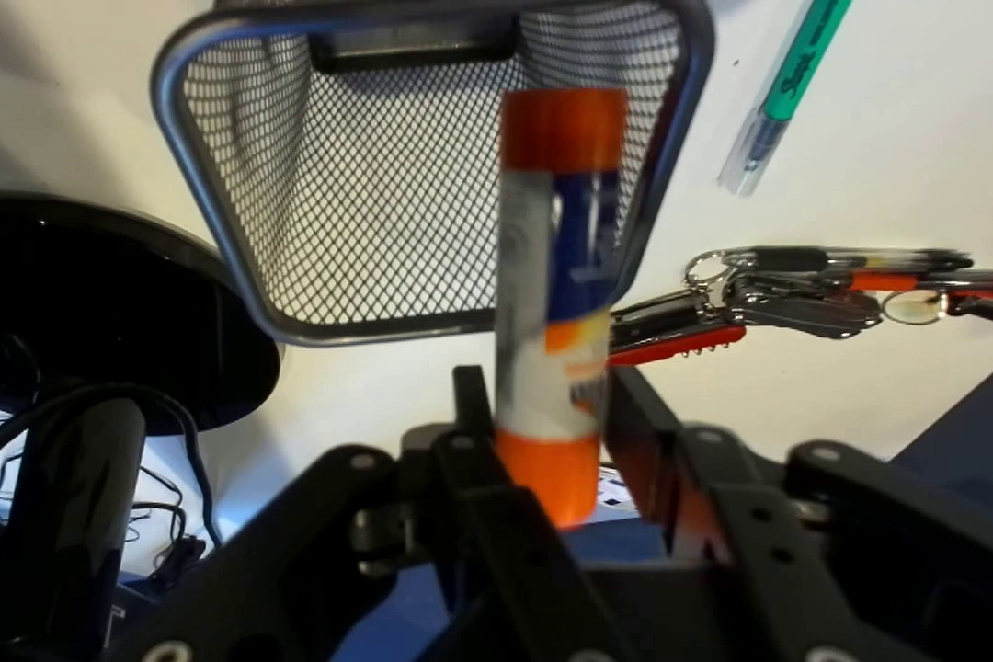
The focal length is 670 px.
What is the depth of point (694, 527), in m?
0.11
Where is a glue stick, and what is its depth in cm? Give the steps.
Location: (560, 122)
Edges: (496, 303), (608, 308)
Apparent size = sqrt((608 - 496)**2 + (308 - 303)**2) = 112 px
True size ~ 2.3 cm
Distance = focal length * true size / apparent size = 670 * 2.3 / 112 = 13.8 cm
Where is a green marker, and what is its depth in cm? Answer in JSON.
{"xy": [760, 136], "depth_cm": 26.7}
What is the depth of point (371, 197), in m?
0.20
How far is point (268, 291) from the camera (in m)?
0.17
